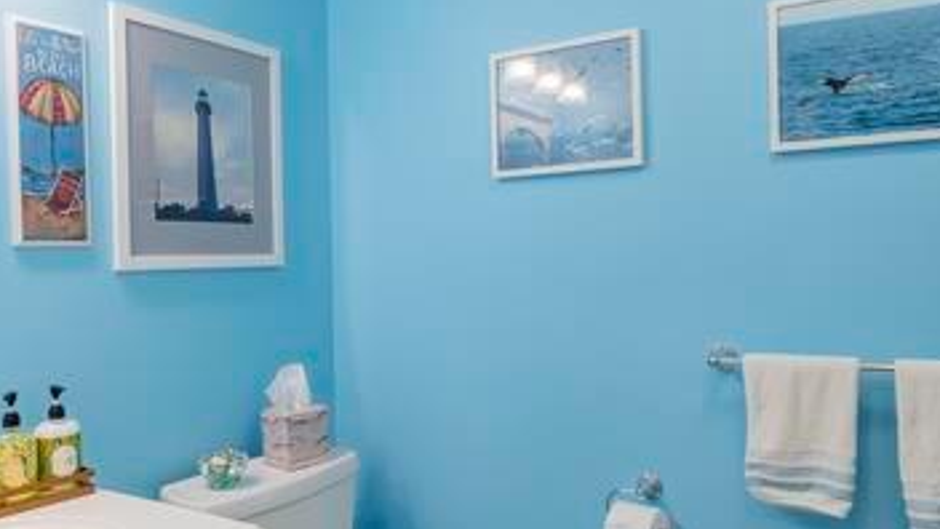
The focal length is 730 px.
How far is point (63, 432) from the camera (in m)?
1.360
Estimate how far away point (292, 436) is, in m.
1.718
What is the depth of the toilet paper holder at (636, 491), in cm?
166.7
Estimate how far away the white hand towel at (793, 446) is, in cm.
145.0
